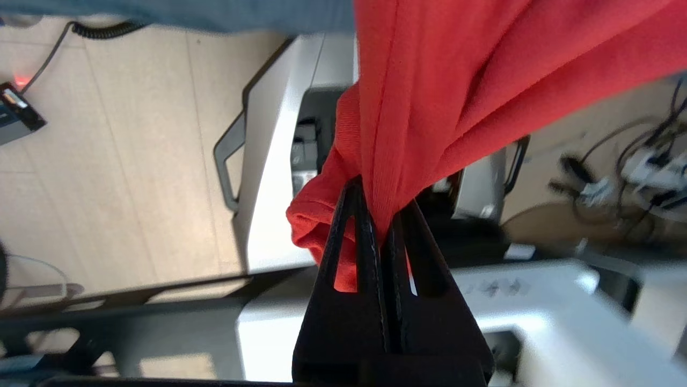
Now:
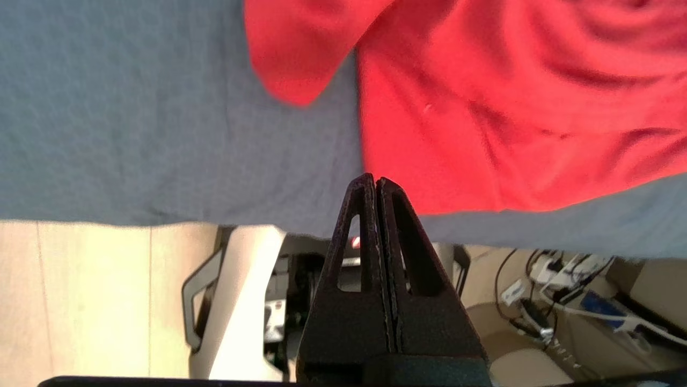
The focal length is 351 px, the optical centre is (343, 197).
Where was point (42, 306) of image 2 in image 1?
[122, 177]
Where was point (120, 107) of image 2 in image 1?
out of view
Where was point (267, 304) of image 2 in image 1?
[297, 173]
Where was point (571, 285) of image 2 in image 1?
[679, 186]
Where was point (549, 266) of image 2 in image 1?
[650, 161]
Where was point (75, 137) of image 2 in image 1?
out of view
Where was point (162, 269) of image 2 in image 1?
[213, 146]
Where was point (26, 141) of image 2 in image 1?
out of view
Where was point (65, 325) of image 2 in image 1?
[142, 195]
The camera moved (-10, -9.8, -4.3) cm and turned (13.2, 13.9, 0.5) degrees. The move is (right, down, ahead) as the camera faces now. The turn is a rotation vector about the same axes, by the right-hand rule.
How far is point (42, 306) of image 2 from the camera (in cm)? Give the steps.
Same point in image 1: (122, 177)
Lens distortion: small
Without the rotation = (122, 177) rotated by (-13.2, -13.9, -0.5) degrees = (-27, 266)
Disparity in x = -27 - 42 = -69 px
Pixels from centre = -27 - 343 = -370 px
Depth = (focal length · move right - pixels from centre · move ahead) / disparity = (351 · (-10) - (-370) · (-4.3)) / (-69) = (-3510 - 1591) / (-69) = -5101 / (-69) = 73.9 cm
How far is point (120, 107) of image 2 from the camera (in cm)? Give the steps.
Same point in image 1: out of view, so can't triangulate
Estimated depth ≈ 15.7 cm
